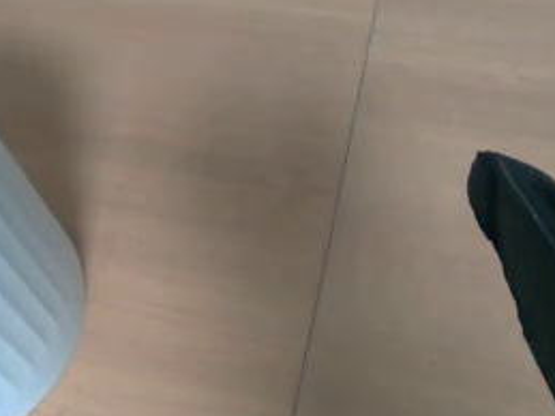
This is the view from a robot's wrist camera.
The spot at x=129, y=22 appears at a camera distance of 53.3 cm.
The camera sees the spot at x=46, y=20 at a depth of 54.0 cm.
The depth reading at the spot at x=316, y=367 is 39.5 cm.
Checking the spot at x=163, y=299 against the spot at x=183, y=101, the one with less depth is the spot at x=163, y=299.
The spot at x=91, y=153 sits 47.1 cm from the camera.
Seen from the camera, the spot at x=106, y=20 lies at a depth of 53.5 cm.
